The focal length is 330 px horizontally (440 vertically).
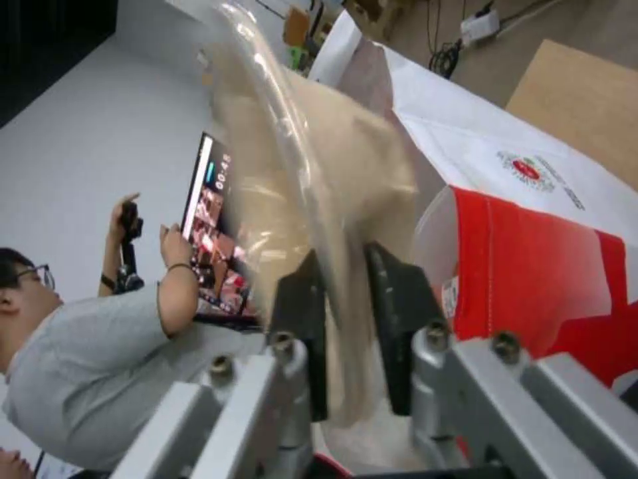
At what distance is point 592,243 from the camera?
0.216 metres

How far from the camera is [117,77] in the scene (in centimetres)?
413.3

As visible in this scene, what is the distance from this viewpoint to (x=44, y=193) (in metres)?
2.919

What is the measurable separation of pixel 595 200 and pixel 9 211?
3.788 m

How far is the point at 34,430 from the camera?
0.649 m

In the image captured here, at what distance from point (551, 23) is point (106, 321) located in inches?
64.72

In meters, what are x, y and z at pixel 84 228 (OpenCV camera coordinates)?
(-2.189, -0.135, 2.932)

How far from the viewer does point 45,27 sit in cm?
376.5

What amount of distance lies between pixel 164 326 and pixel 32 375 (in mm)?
250

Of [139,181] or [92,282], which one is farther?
[139,181]

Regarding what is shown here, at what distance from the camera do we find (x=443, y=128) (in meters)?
0.255

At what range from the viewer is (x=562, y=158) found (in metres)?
0.288

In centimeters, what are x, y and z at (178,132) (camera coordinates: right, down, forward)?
(-184.0, -112.7, 413.4)

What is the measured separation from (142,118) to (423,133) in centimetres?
453.6

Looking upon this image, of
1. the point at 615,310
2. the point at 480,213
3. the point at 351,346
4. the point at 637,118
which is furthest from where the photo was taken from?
the point at 637,118

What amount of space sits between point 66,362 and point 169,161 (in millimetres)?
3547

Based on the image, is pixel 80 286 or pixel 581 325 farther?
pixel 80 286

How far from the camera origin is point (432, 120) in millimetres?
265

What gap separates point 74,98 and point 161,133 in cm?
95.5

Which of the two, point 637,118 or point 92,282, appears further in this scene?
point 92,282

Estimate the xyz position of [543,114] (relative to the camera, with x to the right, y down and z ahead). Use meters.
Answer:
(0.285, -0.128, 0.404)

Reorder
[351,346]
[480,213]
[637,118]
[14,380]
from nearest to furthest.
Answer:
[351,346] → [480,213] → [637,118] → [14,380]

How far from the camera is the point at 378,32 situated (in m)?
2.599
